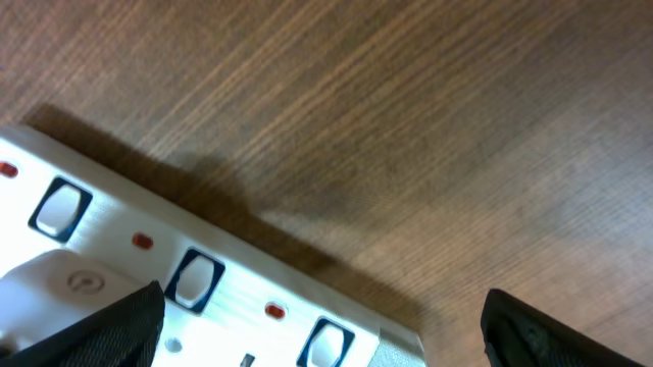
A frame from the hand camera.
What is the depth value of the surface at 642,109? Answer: About 0.110 m.
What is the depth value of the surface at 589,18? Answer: About 0.105 m.
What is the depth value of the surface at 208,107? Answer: About 0.123 m.
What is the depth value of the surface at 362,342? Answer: About 0.118 m.
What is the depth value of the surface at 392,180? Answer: About 0.123 m.
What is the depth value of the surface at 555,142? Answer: About 0.115 m.
